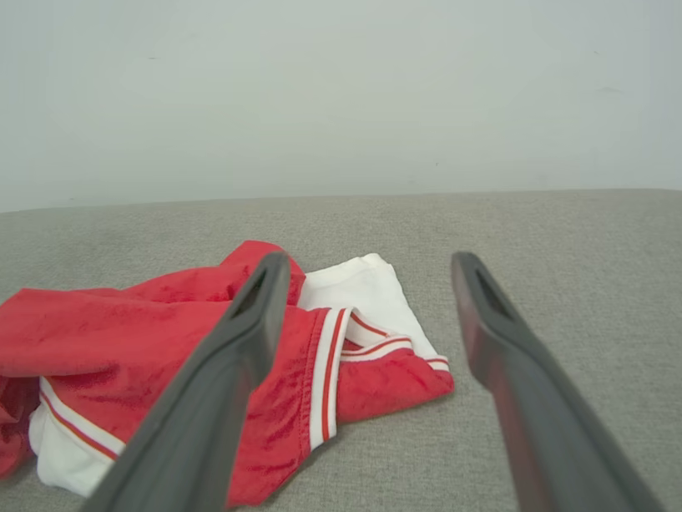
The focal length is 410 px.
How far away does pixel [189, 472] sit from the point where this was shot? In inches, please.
2.4
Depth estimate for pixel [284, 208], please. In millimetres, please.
489
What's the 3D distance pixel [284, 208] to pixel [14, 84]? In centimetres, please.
54.2
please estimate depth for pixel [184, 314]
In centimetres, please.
27.2
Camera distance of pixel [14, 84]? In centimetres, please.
66.2
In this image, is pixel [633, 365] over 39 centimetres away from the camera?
no
